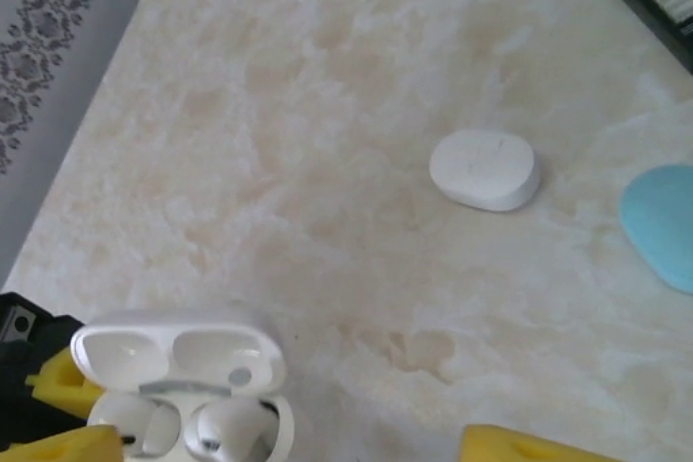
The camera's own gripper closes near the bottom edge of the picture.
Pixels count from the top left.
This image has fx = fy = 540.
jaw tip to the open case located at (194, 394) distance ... 4.9 cm.
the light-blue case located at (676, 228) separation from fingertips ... 21.8 cm.
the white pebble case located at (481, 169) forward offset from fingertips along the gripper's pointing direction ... 21.1 cm.
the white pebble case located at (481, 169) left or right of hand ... Right.
